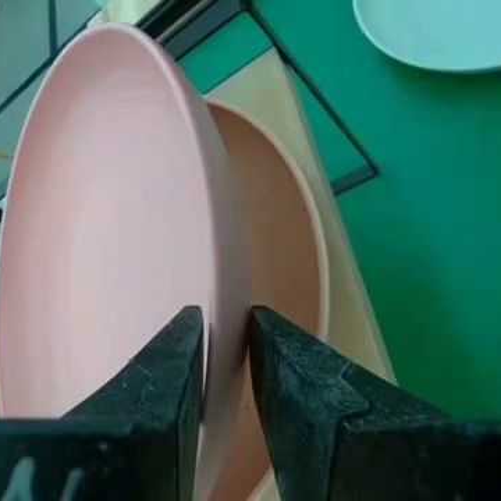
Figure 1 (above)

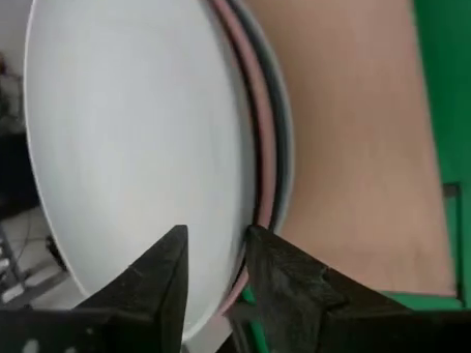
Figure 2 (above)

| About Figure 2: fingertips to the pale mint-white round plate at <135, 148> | 0.104 meters. |
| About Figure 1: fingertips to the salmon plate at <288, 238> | 0.063 meters. |
